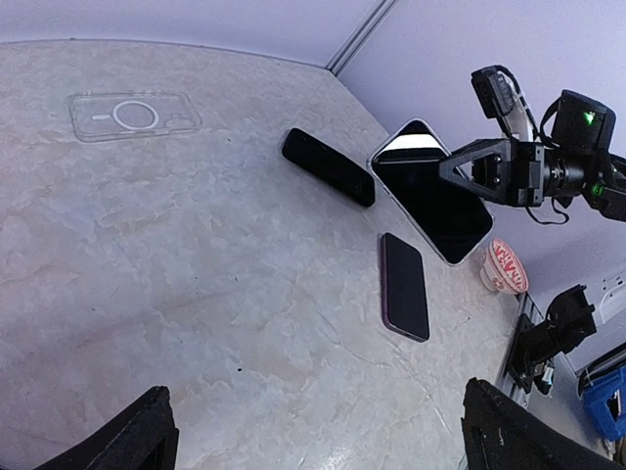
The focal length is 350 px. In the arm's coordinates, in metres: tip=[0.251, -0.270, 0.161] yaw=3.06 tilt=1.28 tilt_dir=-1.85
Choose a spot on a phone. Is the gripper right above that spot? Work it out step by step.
Phone: pixel (405, 305)
Spot straight below the gripper: (190, 450)
Offset right in the image ≈ 0.222 m
Offset up in the image ≈ 0.184 m
Image right, in the arm's axes = (cos(yaw), sin(yaw)) = (cos(3.06), sin(3.06)) = (-0.997, 0.082)
Image up, in the arm's axes = (-sin(yaw), cos(yaw)) = (-0.082, -0.997)
Move = offset right * image right + offset up * image up = 0.222 * (-0.997, 0.082) + 0.184 * (-0.082, -0.997) = (-0.236, -0.165) m
Goal = tip + move = (0.251, -0.270) + (-0.236, -0.165) = (0.015, -0.435) m
Length of the move = sqrt((-0.236)^2 + (-0.165)^2) = 0.288 m
Lined up (within 0.02 m)? 0.288 >= 0.02, so no
